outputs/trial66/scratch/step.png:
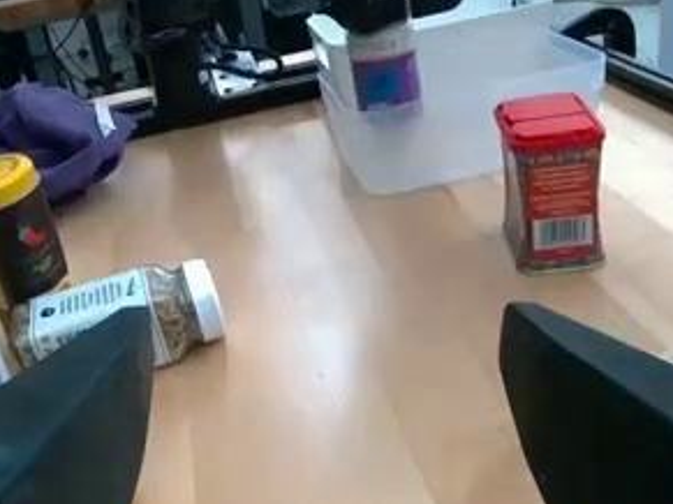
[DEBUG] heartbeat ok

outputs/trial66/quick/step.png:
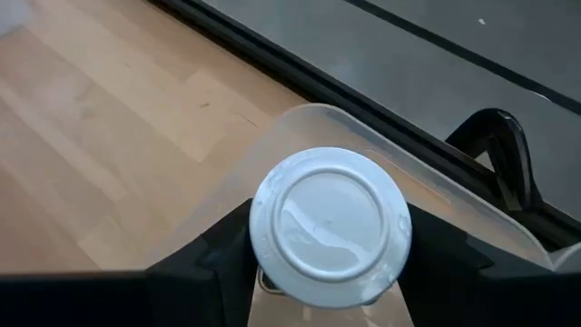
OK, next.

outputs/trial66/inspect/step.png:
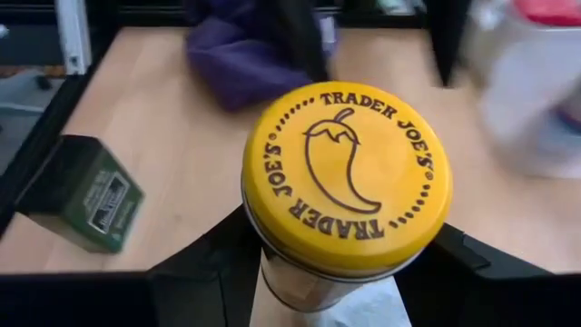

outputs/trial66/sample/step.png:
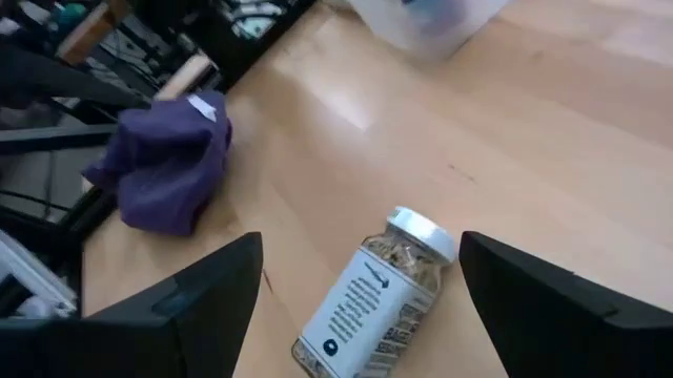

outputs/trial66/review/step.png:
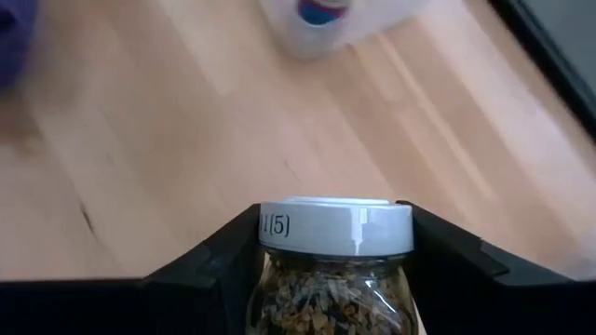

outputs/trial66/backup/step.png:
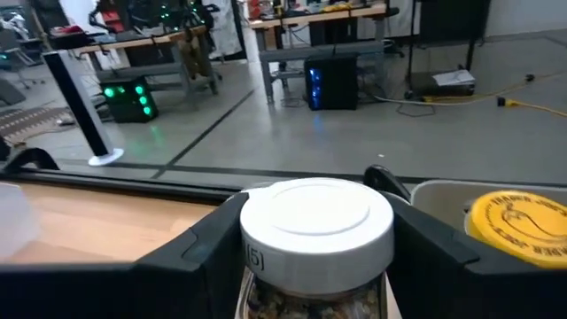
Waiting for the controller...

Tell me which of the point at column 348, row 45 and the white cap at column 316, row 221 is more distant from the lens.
point at column 348, row 45
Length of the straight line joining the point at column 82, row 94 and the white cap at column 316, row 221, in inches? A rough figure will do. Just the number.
124
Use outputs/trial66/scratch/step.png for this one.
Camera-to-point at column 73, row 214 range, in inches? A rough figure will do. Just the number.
23
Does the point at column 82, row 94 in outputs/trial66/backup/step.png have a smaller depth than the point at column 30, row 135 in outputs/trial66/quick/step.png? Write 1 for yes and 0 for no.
0
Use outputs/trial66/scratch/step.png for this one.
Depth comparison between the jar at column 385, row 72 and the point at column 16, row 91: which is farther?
point at column 16, row 91
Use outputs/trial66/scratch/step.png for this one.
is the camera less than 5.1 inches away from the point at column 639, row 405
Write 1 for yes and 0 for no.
1
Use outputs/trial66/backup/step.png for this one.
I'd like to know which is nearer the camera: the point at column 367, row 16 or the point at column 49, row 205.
point at column 49, row 205
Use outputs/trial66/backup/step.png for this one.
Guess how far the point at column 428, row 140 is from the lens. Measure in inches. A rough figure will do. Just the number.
92
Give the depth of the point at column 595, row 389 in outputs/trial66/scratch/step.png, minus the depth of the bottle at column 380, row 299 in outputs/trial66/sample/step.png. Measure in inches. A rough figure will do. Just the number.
-4
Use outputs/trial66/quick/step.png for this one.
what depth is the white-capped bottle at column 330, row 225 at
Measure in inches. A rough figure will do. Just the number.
3
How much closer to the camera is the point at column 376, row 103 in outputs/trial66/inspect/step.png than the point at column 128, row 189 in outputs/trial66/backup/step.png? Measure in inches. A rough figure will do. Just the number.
14
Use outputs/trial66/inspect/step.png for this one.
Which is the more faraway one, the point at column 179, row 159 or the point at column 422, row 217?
point at column 179, row 159
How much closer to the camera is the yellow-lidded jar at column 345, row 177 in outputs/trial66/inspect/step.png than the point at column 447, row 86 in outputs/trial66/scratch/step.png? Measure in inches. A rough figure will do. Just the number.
22
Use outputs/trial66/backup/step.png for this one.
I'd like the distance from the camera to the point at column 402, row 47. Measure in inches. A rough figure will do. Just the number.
154
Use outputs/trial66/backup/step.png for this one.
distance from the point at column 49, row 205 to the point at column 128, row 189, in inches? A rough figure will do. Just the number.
5
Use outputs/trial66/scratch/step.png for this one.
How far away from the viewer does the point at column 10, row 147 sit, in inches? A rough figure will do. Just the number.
25
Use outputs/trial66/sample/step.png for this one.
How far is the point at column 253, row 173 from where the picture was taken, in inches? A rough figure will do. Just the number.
15
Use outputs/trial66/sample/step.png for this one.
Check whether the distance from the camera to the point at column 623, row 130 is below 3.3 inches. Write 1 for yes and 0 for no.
0
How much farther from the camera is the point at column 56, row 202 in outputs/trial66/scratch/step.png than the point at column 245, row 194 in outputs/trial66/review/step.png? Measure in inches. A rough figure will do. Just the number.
13
